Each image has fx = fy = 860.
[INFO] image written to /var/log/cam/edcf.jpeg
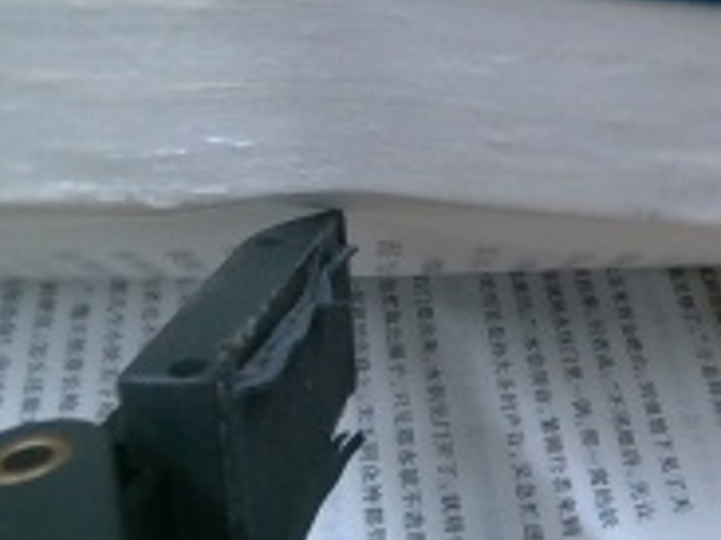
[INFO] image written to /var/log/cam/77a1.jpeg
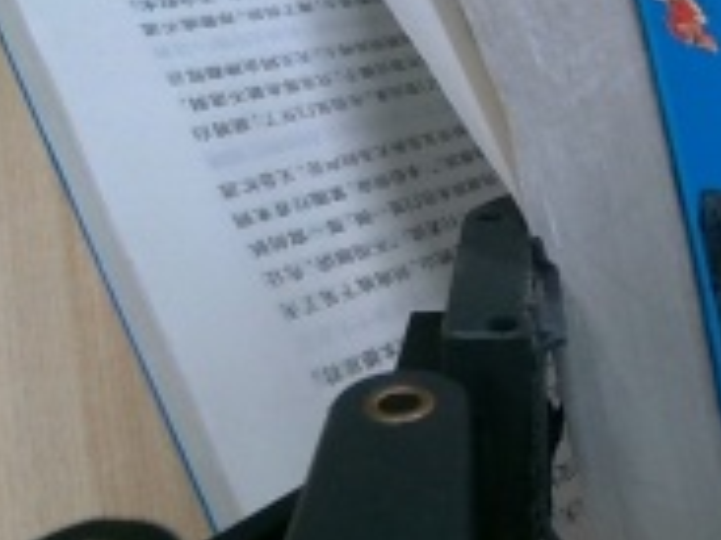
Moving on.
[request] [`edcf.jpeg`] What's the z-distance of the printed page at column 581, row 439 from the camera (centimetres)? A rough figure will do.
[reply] Looks like 17 centimetres.
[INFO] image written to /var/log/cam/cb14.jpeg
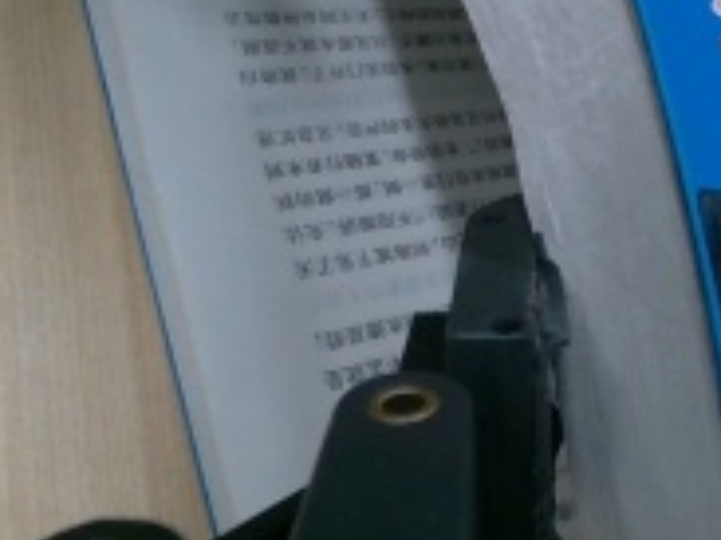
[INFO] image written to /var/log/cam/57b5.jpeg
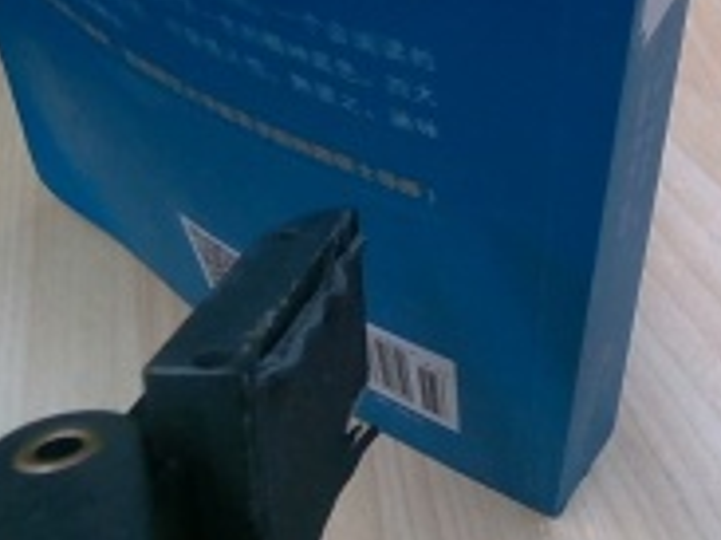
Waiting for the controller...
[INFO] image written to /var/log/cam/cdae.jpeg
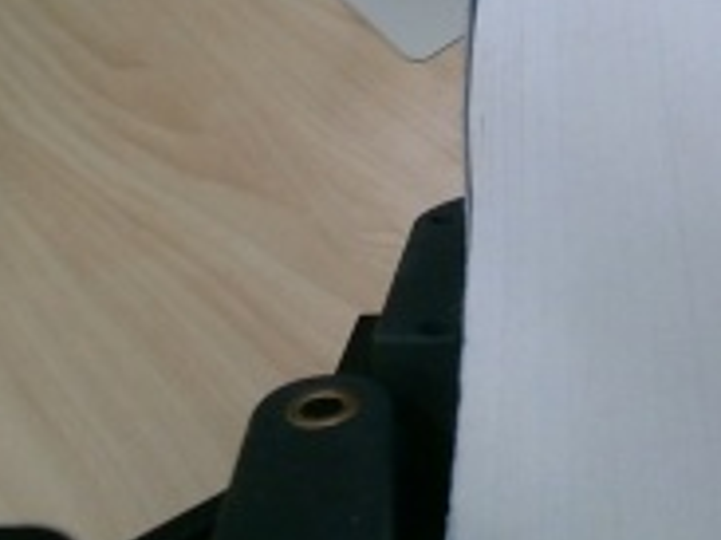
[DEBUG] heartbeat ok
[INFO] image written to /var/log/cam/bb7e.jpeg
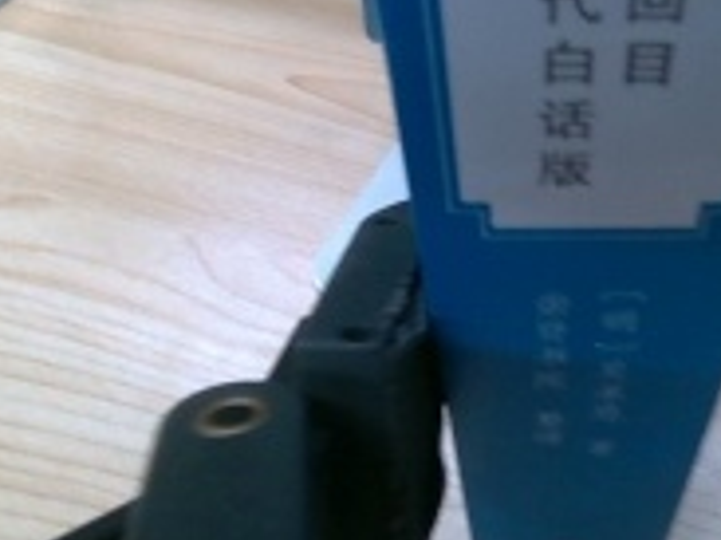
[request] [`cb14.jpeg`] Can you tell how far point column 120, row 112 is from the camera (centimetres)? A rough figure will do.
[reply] Depth: 17 centimetres.
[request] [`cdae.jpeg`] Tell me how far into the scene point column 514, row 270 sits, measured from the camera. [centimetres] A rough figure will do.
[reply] Somewhere near 8 centimetres.
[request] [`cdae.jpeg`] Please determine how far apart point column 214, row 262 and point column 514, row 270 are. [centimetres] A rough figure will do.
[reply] I get 32 centimetres.
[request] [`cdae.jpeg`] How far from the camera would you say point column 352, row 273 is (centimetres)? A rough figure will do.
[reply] The camera is 37 centimetres from point column 352, row 273.
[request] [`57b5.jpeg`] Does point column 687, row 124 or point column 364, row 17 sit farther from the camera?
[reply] Point column 687, row 124 sits farther back.
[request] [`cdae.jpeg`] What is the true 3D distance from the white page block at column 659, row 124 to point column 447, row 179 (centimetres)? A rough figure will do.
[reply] It comes to 31 centimetres.
